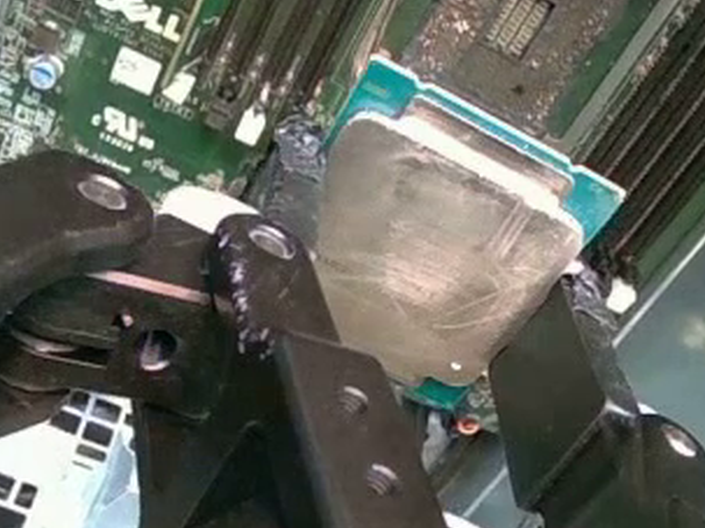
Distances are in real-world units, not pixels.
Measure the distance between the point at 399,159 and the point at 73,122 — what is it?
0.620 feet

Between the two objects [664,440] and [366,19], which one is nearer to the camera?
[664,440]

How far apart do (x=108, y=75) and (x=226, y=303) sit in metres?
0.207

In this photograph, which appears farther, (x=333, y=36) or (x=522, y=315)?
(x=333, y=36)

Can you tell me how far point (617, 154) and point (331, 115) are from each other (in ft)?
0.303

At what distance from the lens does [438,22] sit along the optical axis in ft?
0.898

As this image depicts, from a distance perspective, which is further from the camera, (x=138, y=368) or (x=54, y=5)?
(x=54, y=5)

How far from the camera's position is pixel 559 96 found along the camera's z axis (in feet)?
0.935

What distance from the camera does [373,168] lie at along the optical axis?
0.138 m

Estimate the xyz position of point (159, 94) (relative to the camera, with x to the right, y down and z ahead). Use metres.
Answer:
(-0.060, -0.053, 0.292)

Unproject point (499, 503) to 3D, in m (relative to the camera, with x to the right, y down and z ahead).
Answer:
(0.058, 0.094, 0.358)

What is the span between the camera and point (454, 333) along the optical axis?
6.05 inches

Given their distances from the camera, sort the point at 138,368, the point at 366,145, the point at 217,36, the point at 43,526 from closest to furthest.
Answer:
1. the point at 138,368
2. the point at 366,145
3. the point at 217,36
4. the point at 43,526

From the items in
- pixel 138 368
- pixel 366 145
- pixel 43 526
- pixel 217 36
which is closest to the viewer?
pixel 138 368

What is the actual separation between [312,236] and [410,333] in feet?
0.086

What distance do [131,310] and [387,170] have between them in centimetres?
5.0

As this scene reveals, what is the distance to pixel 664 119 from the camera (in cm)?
28.7

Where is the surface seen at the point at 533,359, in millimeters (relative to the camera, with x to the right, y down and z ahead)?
(29, 15, 145)

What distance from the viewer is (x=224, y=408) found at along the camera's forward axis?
0.097 meters

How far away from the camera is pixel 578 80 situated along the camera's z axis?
0.929 ft

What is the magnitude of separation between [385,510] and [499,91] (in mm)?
226

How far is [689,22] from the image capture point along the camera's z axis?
0.272 metres

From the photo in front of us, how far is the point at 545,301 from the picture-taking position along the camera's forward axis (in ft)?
0.489
